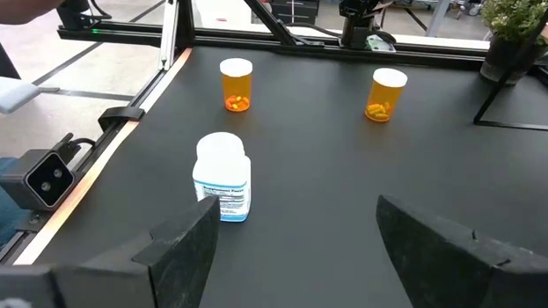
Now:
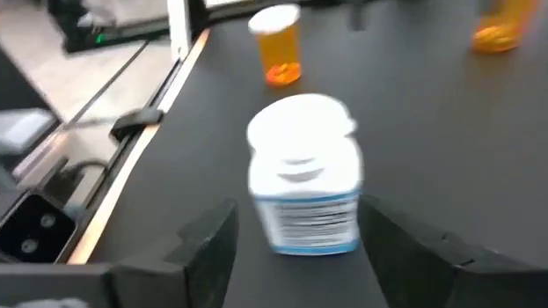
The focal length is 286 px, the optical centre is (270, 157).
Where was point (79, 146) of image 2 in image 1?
[37, 111]
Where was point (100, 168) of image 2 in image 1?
[89, 145]
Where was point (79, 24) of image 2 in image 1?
[80, 15]
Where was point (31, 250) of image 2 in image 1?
[46, 189]
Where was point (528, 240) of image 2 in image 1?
[335, 229]
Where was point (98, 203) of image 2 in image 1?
[86, 169]
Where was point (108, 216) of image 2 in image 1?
[94, 179]
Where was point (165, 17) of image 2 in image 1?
[158, 28]
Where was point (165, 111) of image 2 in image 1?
[146, 111]
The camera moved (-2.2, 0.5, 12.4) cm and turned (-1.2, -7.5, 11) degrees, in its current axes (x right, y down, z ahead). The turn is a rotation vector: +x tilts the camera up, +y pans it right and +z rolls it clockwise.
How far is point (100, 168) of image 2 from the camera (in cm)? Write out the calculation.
In image 1: (89, 145)
Lens distortion: small
Corrected for the turn = (89, 145) rotated by (1.2, 7.5, -11) degrees = (138, 169)
Shift in x = 138 − 100 = 38 px
Pixels from centre = 138 − 270 = -132 px
Depth = (focal length × move right − pixels from centre × move ahead) ÷ shift = (286 × (-2.2) − (-132) × 12.4) ÷ 38 = (-629.2 − (-1636.8)) ÷ 38 = 1007.6 ÷ 38 = 26.5 cm
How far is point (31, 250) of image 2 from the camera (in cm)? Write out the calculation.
In image 1: (46, 189)
Lens distortion: small
Corrected for the turn = (46, 189) rotated by (1.2, 7.5, -11) degrees = (110, 216)
Shift in x = 110 − 31 = 79 px
Pixels from centre = 110 − 270 = -160 px
Depth = (focal length × move right − pixels from centre × move ahead) ÷ shift = (286 × (-2.2) − (-160) × 12.4) ÷ 79 = (-629.2 − (-1984)) ÷ 79 = 1354.8 ÷ 79 = 17.1 cm
